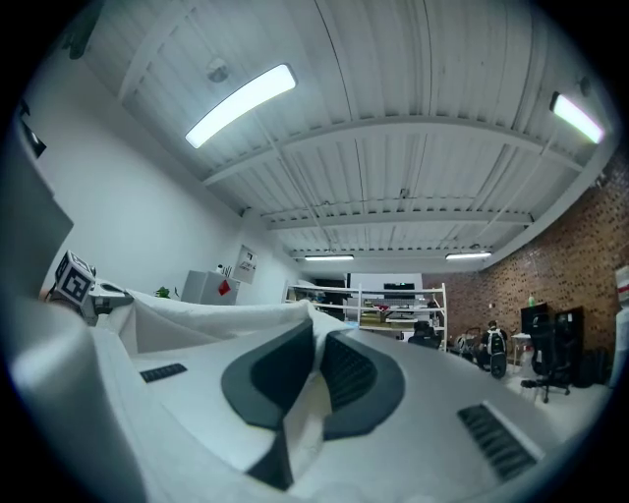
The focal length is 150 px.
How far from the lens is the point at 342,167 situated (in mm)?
1590

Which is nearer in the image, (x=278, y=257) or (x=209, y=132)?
(x=209, y=132)

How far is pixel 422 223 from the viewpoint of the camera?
79.39 inches

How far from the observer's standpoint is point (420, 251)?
3141 mm

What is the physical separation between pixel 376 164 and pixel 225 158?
1889 mm

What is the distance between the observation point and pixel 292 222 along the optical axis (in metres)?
2.76

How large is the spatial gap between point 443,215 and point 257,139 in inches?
108.98

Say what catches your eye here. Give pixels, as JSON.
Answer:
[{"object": "cloth", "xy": [307, 394]}]

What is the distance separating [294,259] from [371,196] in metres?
2.99

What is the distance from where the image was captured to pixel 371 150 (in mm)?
1328

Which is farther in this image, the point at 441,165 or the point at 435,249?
the point at 435,249

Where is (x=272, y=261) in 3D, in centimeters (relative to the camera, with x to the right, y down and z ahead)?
(-103.7, 25.9, 330.4)

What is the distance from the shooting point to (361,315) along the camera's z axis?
2957mm

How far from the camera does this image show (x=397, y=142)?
1176 millimetres

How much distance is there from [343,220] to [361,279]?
388.5cm

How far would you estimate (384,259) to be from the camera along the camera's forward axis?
3.73 m

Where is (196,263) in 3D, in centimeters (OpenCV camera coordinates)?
(-166.5, 18.0, 167.4)
